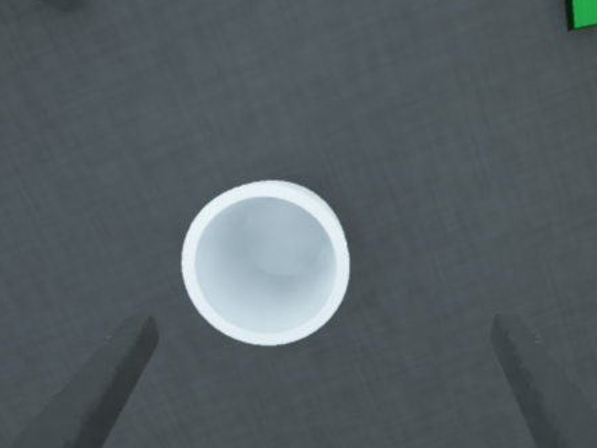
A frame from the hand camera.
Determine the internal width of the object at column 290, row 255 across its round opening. 49mm
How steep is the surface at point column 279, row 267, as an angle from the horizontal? 1°
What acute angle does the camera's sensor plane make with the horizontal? 12°
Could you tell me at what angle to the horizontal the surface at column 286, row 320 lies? 88°
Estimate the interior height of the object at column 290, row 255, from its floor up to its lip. 47mm
